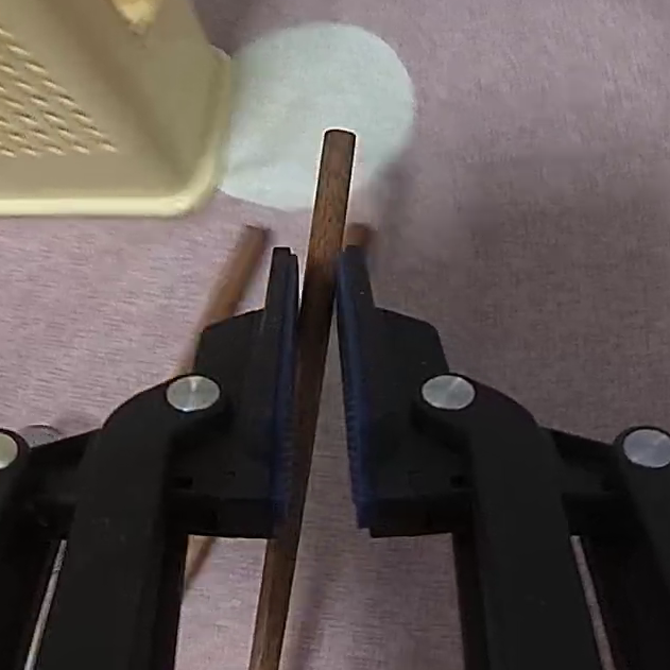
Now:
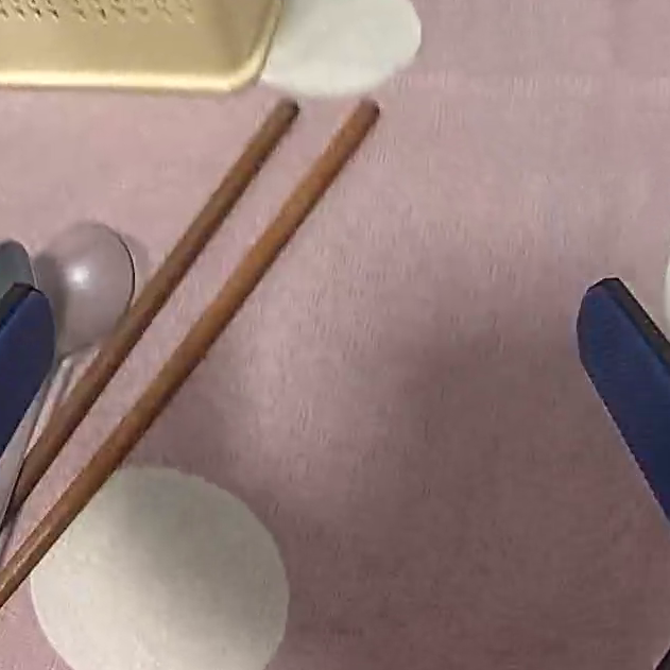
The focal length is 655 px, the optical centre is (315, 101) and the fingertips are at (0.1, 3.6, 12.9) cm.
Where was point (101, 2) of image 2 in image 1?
[0, 139]
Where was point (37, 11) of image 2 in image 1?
out of view
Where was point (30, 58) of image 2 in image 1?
out of view
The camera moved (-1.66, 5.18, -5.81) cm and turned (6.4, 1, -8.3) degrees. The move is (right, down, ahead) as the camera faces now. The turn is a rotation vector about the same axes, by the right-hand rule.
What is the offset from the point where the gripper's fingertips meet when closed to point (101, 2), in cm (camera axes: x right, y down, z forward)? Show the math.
Same point in image 1: (0, 139)
Lens distortion: large, but it has little effect on this depth
Without the rotation = (0, 139) rotated by (-6.4, -1, 8.3) degrees = (-25, 166)
Disparity in y = 166 - 2 = 164 px
Pixels from centre = 166 - 101 = 65 px
Depth = (focal length * move down - pixels from centre * move ahead) / disparity = (655 * 5.18 - 65 * (-5.81)) / 164 = (3392.9 - (-377.65)) / 164 = 3770.55 / 164 = 23.0 cm
Right of the camera ~ -7.9 cm
Down from the camera ~ -3.6 cm
From the fingertips = (right, down, depth) - fingertips = (-7.9, -3.6, 23.0) - (0.1, 3.6, 12.9) = (-8.0, -7.2, 10.1) cm
Between the fingers? no
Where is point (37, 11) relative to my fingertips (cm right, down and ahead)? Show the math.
Same point in image 1: out of view, so can't triangulate
Depth ~ 23.6 cm
Right of the camera ~ -10.8 cm
Down from the camera ~ -3.5 cm
From the fingertips = (right, down, depth) - fingertips = (-10.8, -3.5, 23.6) - (0.1, 3.6, 12.9) = (-10.9, -7.1, 10.7) cm
Between the fingers? no
